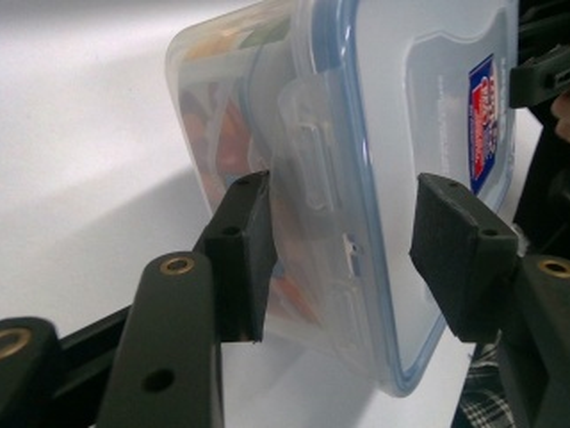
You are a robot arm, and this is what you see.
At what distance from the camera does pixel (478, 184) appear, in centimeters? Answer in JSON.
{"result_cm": 19}
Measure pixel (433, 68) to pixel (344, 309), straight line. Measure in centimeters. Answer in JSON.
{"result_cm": 9}
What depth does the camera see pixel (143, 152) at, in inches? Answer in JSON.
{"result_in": 7}
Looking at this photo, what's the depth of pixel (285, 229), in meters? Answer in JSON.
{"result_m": 0.12}
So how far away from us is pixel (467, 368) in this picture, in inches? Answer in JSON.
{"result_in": 8}
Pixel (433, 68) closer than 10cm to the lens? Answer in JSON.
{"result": false}
